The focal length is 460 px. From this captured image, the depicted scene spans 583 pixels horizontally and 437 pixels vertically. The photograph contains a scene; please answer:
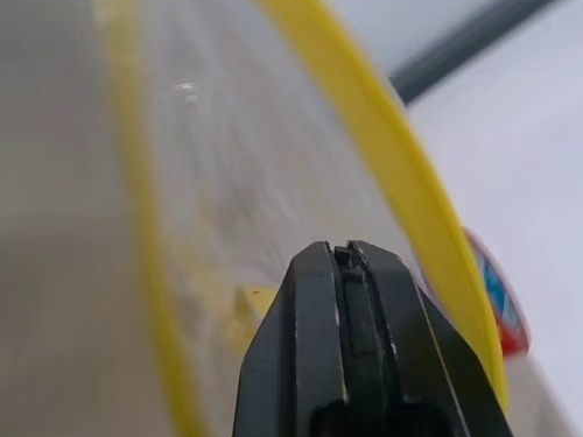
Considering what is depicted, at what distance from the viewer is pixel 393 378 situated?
0.06 metres

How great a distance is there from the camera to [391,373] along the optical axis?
61mm

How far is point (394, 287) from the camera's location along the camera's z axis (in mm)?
70

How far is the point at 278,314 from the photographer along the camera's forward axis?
7.0 centimetres

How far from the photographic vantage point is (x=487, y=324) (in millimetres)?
97

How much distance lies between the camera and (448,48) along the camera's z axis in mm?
761

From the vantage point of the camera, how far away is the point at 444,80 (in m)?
0.77

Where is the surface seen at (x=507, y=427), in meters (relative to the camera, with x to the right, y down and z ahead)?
(0.027, 0.026, 0.058)

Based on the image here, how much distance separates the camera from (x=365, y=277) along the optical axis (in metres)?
0.07

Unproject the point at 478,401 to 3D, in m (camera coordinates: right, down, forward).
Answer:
(0.024, 0.023, 0.059)

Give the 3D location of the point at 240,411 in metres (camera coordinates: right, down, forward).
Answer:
(-0.006, 0.025, 0.059)

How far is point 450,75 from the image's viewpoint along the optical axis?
2.523 ft
